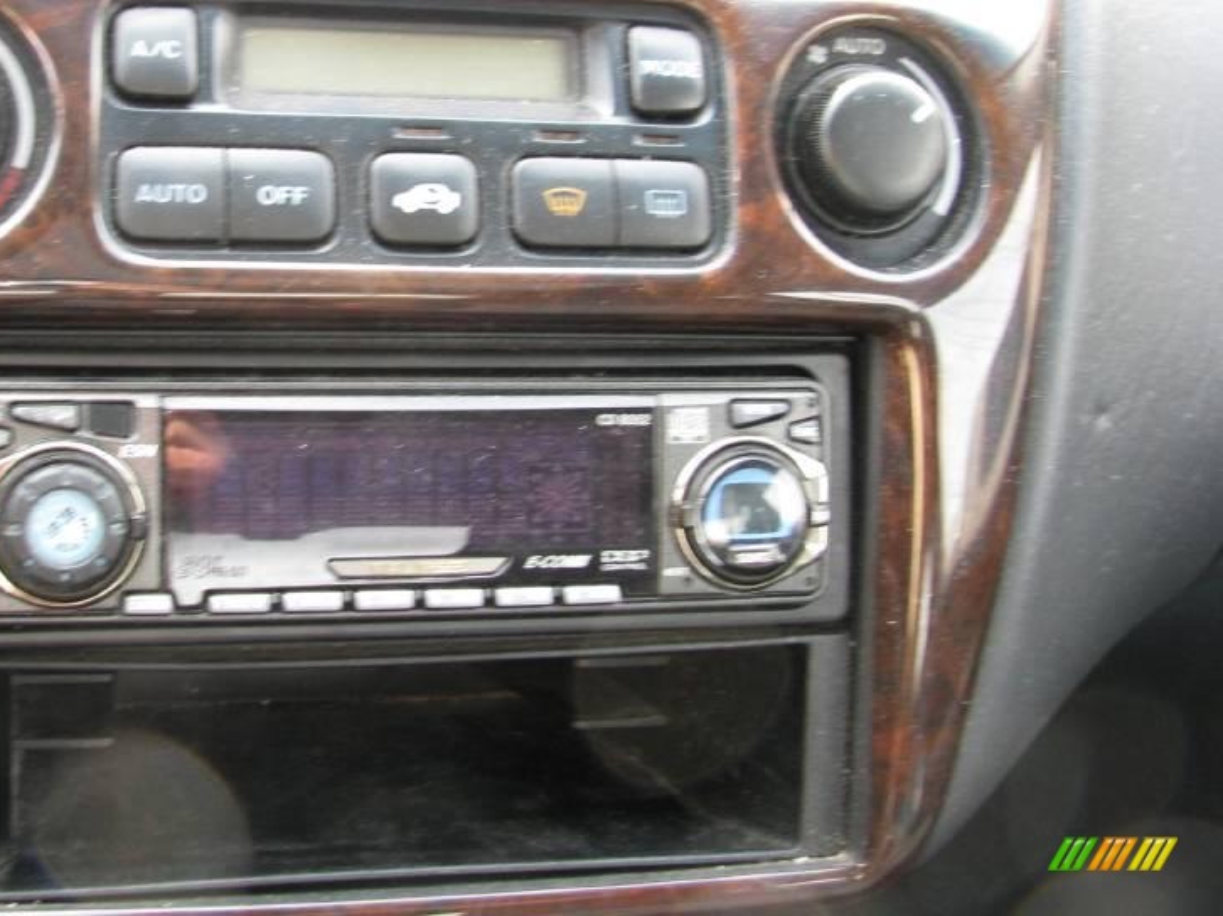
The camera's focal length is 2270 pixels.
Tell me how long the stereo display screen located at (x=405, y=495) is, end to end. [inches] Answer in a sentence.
At full length, the stereo display screen located at (x=405, y=495) measures close to 3.7 in.
